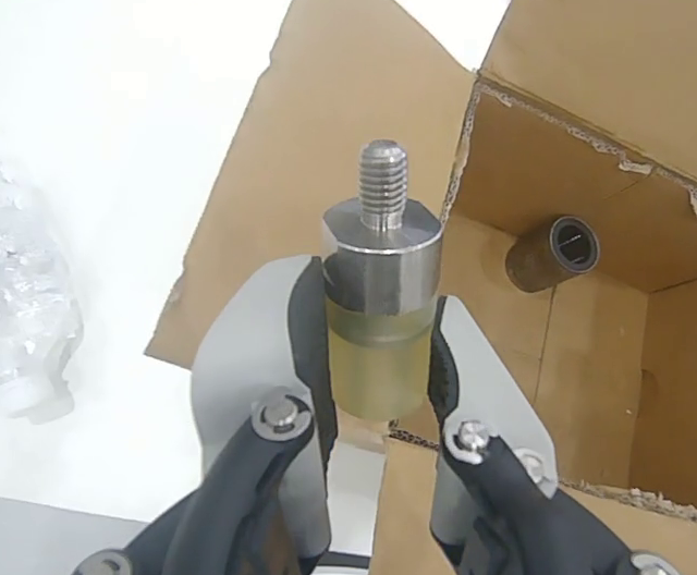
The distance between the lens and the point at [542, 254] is 42.7 centimeters.
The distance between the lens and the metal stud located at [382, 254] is 11.4 centimeters.
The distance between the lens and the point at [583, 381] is 46.6 centimeters.
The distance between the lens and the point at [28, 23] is 42.9 centimeters.
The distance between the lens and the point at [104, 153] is 42.1 centimeters.
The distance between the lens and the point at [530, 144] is 36.5 centimeters.
